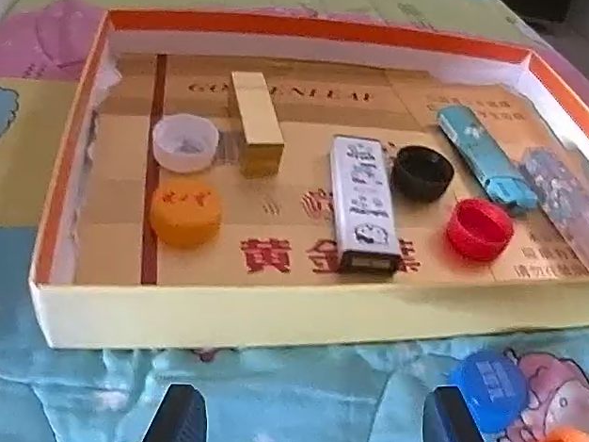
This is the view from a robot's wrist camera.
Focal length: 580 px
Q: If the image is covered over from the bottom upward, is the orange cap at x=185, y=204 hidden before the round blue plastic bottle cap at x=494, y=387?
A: no
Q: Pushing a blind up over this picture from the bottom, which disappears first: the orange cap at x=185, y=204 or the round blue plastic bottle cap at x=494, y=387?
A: the round blue plastic bottle cap
